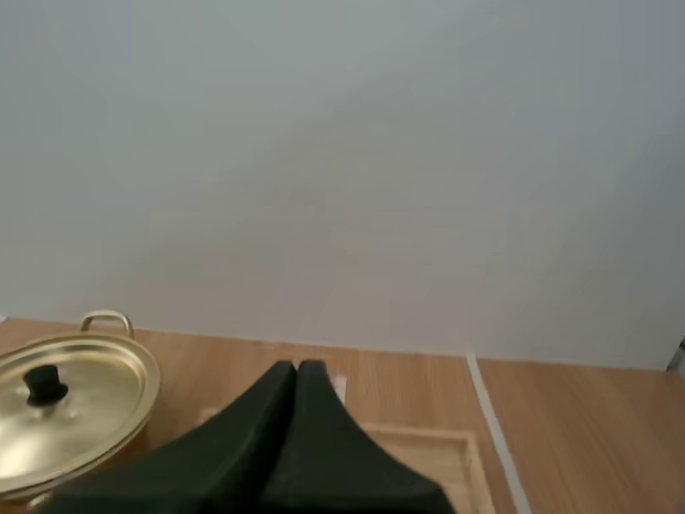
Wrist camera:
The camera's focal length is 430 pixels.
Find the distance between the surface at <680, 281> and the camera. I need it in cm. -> 48.1 centimetres
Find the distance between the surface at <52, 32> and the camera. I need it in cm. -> 39.6 centimetres
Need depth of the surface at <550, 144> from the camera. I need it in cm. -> 41.6 centimetres
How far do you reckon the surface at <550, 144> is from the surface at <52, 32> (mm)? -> 480 millimetres
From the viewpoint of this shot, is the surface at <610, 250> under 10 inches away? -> No
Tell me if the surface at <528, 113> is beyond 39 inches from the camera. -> No
